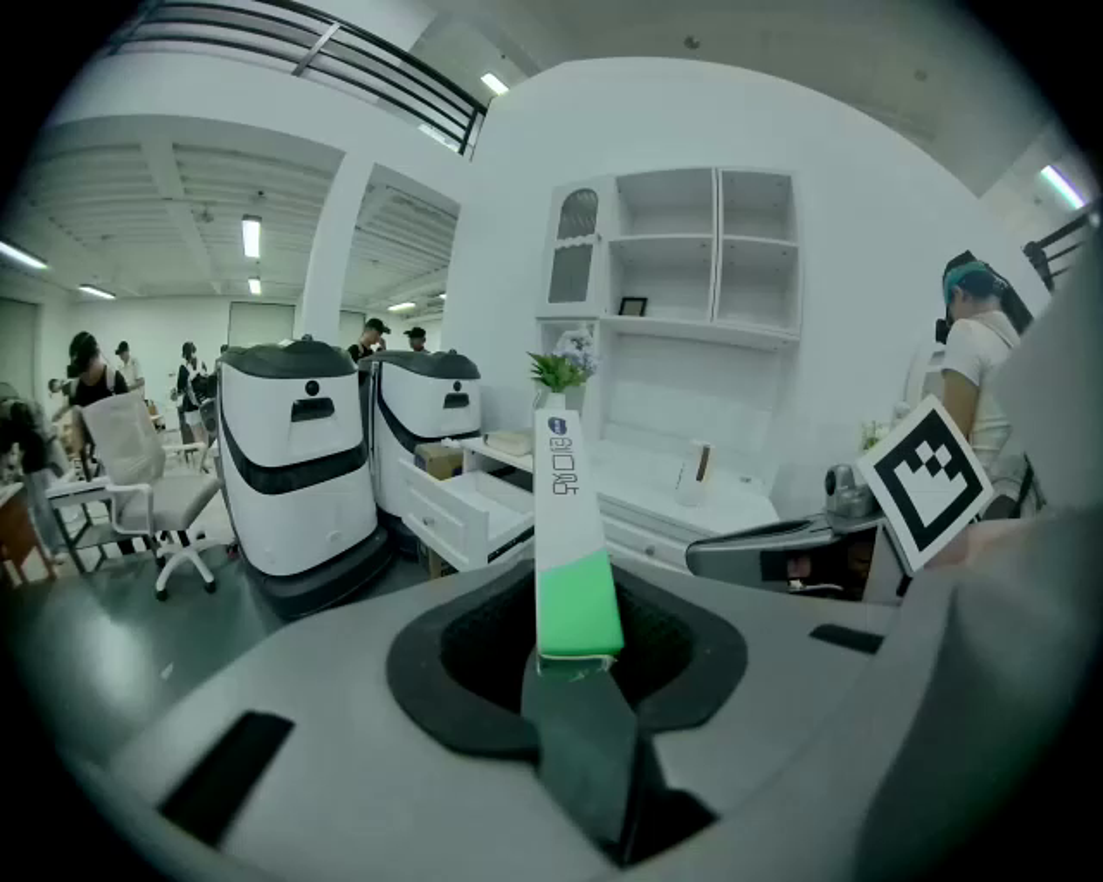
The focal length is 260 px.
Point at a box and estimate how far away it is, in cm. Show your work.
Position in the image: (571, 536)
Edge pixels: (535, 535), (604, 533)
Size in pixels = √((604 - 535)² + (535 - 533)²) = 69 px
Actual size ≈ 2.8 cm
Distance = focal length × actual size / size in pixels = 260 × 2.8 / 69 = 10.6 cm
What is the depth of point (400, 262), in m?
3.114
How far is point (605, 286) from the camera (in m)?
0.931
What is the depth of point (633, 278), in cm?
105.7
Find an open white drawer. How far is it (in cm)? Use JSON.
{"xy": [478, 510], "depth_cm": 51.6}
